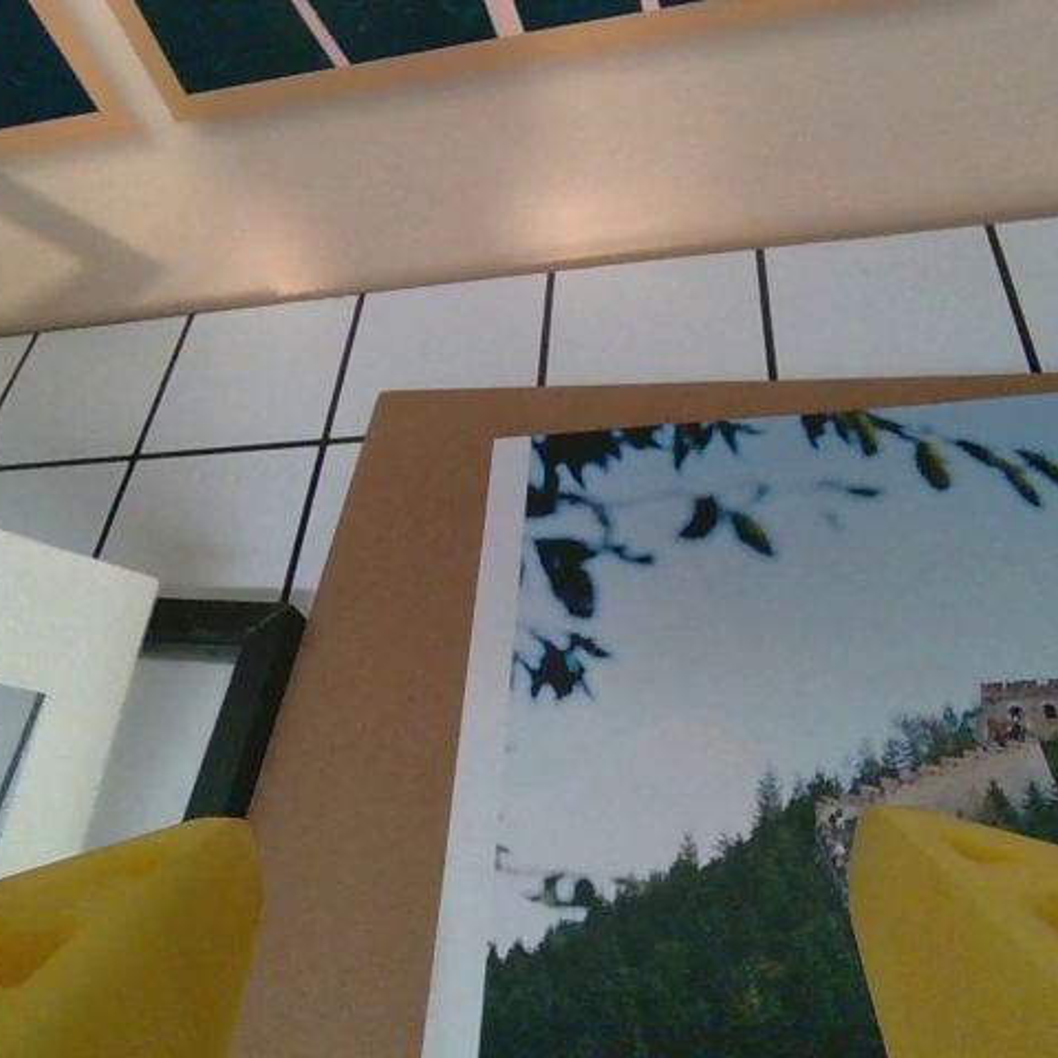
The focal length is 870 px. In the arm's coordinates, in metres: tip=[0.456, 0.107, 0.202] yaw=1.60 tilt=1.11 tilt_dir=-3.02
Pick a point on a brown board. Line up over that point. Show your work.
Brown board: at (389, 660)
Going straight down, the gripper lands at: (680, 1055)
Offset right in the image ~ -0.094 m
Offset up in the image ~ 0.132 m
Image right, in the arm's axes = (cos(yaw), sin(yaw)) = (cos(1.60), sin(1.60)) = (-0.029, 1.000)
Image up, in the arm's axes = (-sin(yaw), cos(yaw)) = (-1.000, -0.029)
Move = offset right * image right + offset up * image up = -0.094 * (-0.029, 1.000) + 0.132 * (-1.000, -0.029) = (-0.129, -0.098) m
Goal = tip + move = (0.456, 0.107) + (-0.129, -0.098) = (0.327, 0.009) m
Length of the move = sqrt((-0.129)**2 + (-0.098)**2) = 0.162 m
Lined up before the move (within 0.02 m)? 0.162 >= 0.02, so no
